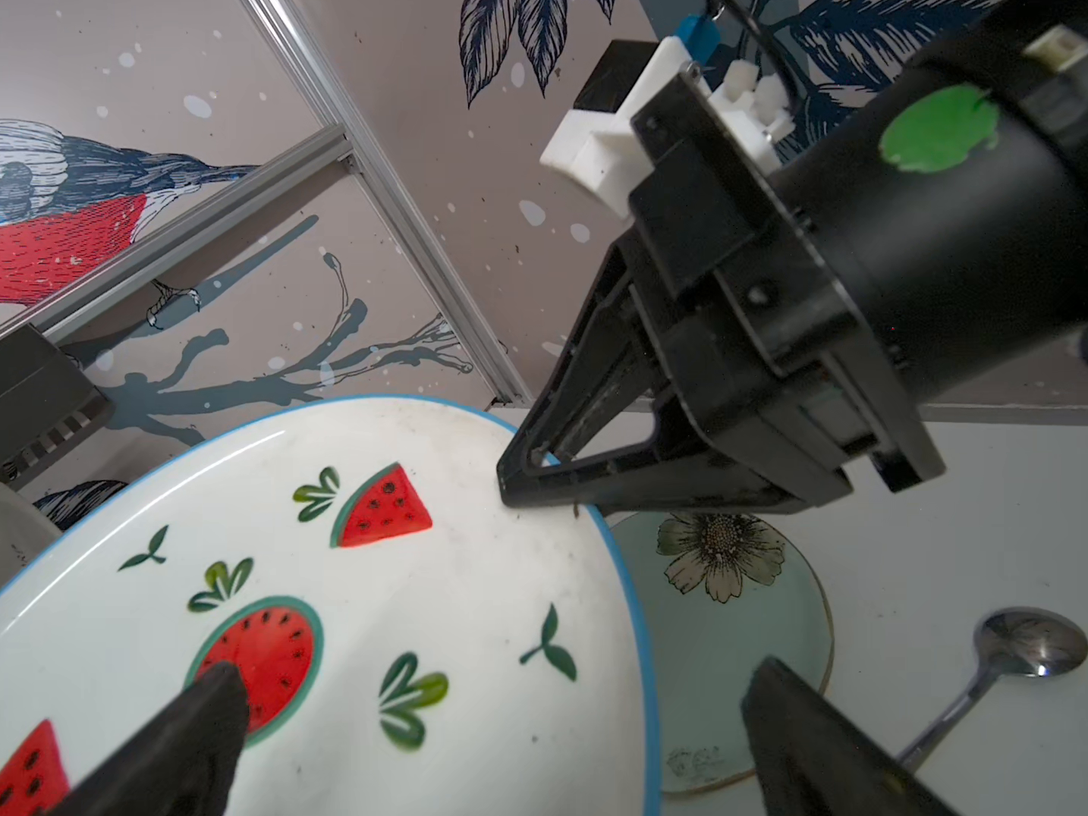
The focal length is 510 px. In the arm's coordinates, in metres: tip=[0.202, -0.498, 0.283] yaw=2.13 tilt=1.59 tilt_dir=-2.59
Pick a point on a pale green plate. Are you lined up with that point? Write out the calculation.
Pale green plate: pixel (735, 637)
Going straight down, the gripper lands at: (571, 788)
Error right in the picture ≈ 0.044 m
Error up in the picture ≈ 0.174 m
Picture right, in the arm's axes = (cos(yaw), sin(yaw)) = (cos(2.13), sin(2.13)) = (-0.531, 0.848)
Picture up, in the arm's axes = (-sin(yaw), cos(yaw)) = (-0.848, -0.531)
Move = error right × picture right + error up × picture up = 0.044 × (-0.531, 0.848) + 0.174 × (-0.848, -0.531) = (-0.171, -0.055) m
Goal = tip + move = (0.202, -0.498) + (-0.171, -0.055) = (0.031, -0.553) m
Length of the move = √((-0.171)² + (-0.055)²) = 0.180 m
Lined up (within 0.02 m)? 0.180 ≥ 0.02, so no
